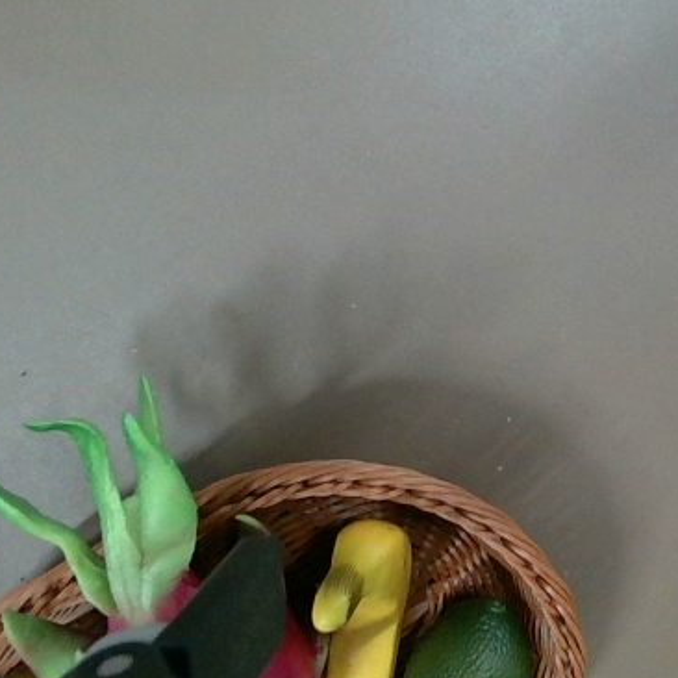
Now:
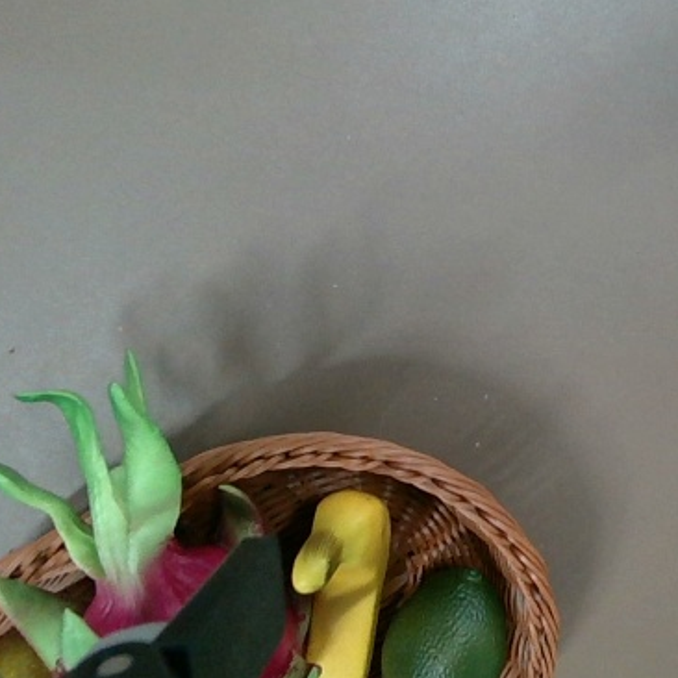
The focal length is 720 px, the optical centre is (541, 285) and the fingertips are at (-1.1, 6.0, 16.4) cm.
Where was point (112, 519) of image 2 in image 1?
[125, 552]
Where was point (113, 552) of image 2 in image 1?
[126, 587]
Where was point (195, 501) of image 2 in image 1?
[210, 530]
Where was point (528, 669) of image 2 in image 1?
out of view
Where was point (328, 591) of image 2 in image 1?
[349, 626]
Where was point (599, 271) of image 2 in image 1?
[625, 288]
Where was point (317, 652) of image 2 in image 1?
out of view
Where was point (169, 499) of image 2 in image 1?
[184, 533]
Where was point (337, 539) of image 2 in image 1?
[358, 573]
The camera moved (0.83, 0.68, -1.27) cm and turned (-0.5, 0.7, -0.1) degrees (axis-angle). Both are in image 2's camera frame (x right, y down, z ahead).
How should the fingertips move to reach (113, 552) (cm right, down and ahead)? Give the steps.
Same point in image 1: (126, 587)
Lens distortion: small
With the camera's turn undone = (126, 587) rotated by (0.5, -0.7, 0.1) degrees = (115, 581)
Shift in y = 581 - 552 = 29 px
Pixels from centre = 581 - 285 = 296 px
Depth = (focal length * move down - pixels from centre * move ahead) / shift = (720 * 0.68 - 296 * (-1.27)) / 29 = (489.6 - (-375.92)) / 29 = 865.52 / 29 = 29.8 cm
Right of the camera: about -17.9 cm
Down from the camera: about 11.3 cm
Offset = (right, down, depth) - fingertips = (-17.9, 11.3, 29.8) - (-1.1, 6.0, 16.4) = (-16.8, 5.3, 13.4) cm
Would closing now pinch that exact spot? no
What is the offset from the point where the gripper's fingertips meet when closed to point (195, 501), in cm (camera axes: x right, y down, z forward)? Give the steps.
Same point in image 1: (210, 530)
Lens distortion: small
With the camera's turn undone = (210, 530) rotated by (0.5, -0.7, 0.1) degrees = (200, 524)
Shift in y = 524 - 501 = 23 px
Pixels from centre = 524 - 285 = 239 px
Depth = (focal length * move down - pixels from centre * move ahead) / shift = (720 * 0.68 - 239 * (-1.27)) / 23 = (489.6 - (-303.53)) / 23 = 793.13 / 23 = 34.5 cm
Right of the camera: about -16.8 cm
Down from the camera: about 10.5 cm
Offset = (right, down, depth) - fingertips = (-16.8, 10.5, 34.5) - (-1.1, 6.0, 16.4) = (-15.7, 4.5, 18.1) cm
Would closing now pinch that exact spot? no
